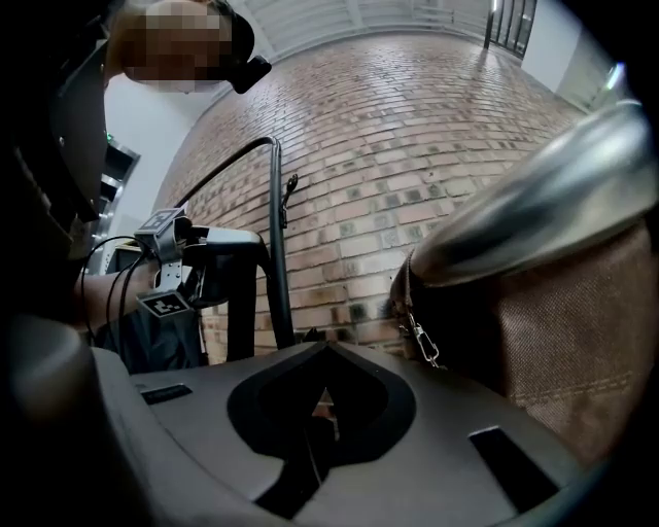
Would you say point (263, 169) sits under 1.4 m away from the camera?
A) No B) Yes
B)
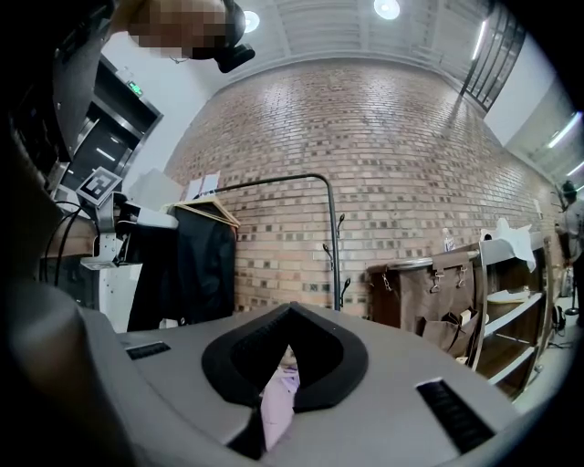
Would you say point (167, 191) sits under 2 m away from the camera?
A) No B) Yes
B)
